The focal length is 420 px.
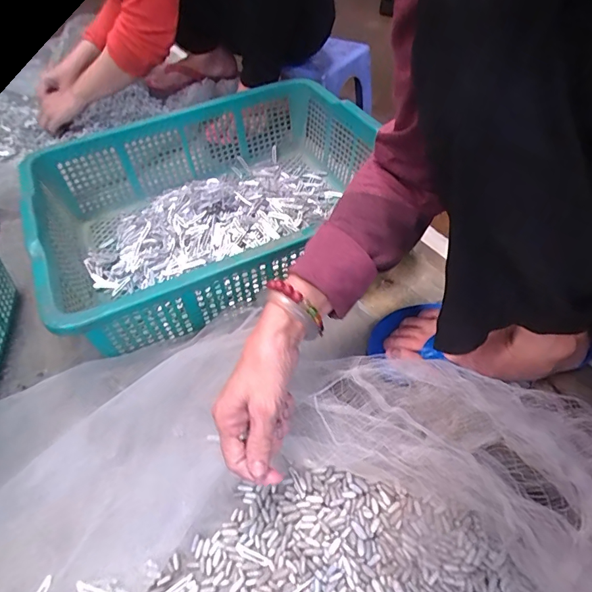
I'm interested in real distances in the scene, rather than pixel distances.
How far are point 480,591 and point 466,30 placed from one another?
397 mm

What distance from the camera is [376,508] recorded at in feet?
1.256

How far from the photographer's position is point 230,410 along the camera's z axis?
32.9 cm

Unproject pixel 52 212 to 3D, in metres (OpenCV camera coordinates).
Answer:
(-0.345, -0.119, 0.601)

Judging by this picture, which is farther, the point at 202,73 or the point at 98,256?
the point at 202,73

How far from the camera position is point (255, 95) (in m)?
0.731

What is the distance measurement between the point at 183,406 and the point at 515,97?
1.254ft

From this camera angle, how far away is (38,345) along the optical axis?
55.7 cm

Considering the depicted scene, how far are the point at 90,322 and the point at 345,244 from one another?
25.6 cm

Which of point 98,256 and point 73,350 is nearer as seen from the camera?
point 73,350

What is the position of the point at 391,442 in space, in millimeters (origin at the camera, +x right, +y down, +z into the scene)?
(83, 127, 365)

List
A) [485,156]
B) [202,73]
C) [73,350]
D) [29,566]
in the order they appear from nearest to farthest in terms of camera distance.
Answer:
[485,156]
[29,566]
[73,350]
[202,73]

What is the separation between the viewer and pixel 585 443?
324mm

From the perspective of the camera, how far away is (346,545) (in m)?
0.364

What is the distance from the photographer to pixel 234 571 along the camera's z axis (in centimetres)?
36.0

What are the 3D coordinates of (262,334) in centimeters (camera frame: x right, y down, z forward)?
(-2.8, 3.1, 34.3)

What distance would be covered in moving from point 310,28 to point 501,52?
74.9 centimetres

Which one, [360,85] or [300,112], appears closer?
[300,112]

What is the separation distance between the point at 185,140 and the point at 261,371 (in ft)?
1.673

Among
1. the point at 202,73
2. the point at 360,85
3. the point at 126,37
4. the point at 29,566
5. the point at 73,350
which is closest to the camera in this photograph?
the point at 29,566

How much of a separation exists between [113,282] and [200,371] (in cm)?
24.0

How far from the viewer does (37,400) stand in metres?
0.436

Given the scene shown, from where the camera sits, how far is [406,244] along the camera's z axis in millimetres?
390
